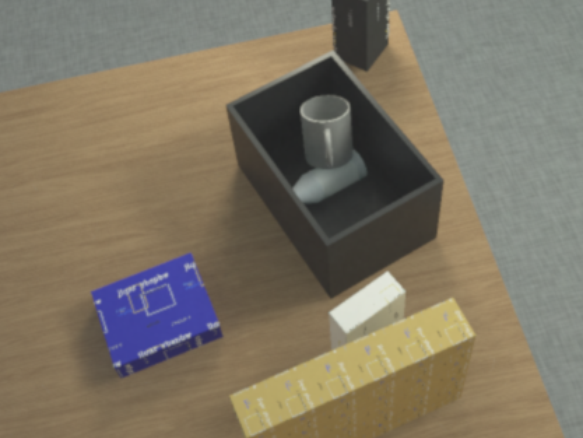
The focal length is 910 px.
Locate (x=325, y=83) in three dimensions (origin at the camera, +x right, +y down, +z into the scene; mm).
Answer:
(56, -226, 1502)

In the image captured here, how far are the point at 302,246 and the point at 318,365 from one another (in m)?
0.317

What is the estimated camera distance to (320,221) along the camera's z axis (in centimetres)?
149.1

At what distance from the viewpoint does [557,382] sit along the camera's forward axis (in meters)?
2.192

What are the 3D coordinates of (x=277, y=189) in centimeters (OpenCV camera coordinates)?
(-2.1, -4.5, 138.0)

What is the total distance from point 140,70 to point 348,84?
1.475 ft

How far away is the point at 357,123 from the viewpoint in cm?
150.6

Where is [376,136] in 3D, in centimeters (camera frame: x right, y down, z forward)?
(13.7, -13.2, 145.3)

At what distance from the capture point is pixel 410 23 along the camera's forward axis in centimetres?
279.9

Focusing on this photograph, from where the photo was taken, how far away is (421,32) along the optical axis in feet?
9.106

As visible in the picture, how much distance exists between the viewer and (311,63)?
4.749ft

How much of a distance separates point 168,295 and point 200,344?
3.48 inches

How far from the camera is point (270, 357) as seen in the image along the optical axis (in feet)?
4.530

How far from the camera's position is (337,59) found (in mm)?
1448

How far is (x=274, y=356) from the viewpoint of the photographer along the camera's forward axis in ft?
4.532
